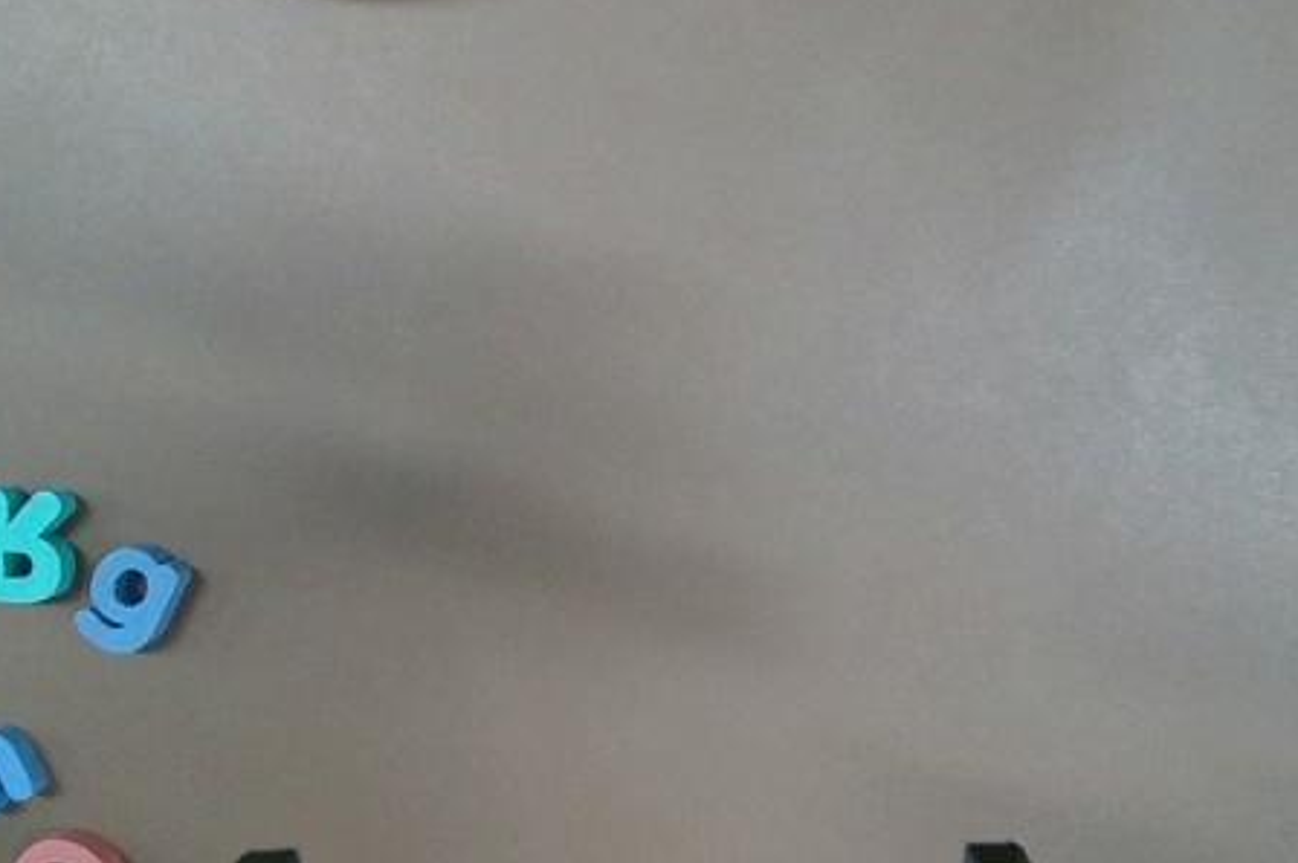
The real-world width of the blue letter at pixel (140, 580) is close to 2.6 centimeters.
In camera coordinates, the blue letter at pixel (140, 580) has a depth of 33.6 centimeters.
